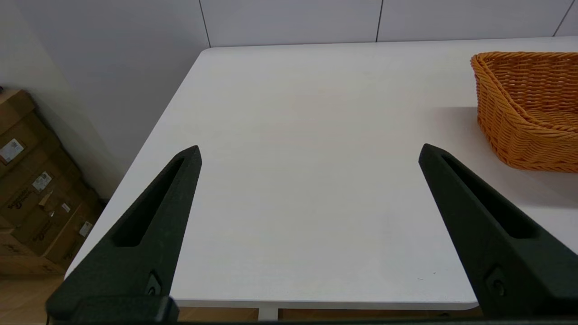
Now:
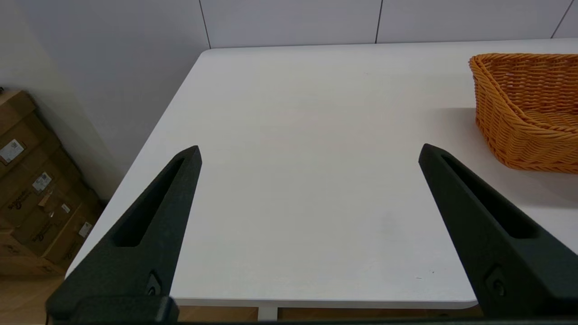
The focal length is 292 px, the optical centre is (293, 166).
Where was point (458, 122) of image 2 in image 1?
[459, 121]
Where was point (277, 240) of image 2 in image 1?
[278, 240]
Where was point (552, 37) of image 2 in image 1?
[553, 35]
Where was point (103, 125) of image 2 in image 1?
[103, 124]
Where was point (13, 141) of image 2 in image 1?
[13, 141]
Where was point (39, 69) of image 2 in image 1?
[39, 68]
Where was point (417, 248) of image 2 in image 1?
[419, 248]
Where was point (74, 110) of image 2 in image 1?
[74, 110]
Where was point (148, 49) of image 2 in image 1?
[148, 48]
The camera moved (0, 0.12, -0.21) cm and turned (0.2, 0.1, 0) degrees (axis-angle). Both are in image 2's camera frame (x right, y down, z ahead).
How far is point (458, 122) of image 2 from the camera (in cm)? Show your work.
Match in image 1: (459, 121)
Lens distortion: small
With the camera's turn undone = (459, 121) rotated by (-0.2, -0.1, 0) degrees = (458, 122)
Disparity in x = 458 − 458 = 0 px, too small to triangulate
Depth ≈ 46.3 cm
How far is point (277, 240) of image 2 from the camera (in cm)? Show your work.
Match in image 1: (278, 240)
Lens distortion: small
With the camera's turn undone = (278, 240) rotated by (-0.2, -0.1, 0) degrees = (277, 241)
Disparity in y = 241 − 240 = 1 px, too small to triangulate
Depth ≈ 31.5 cm
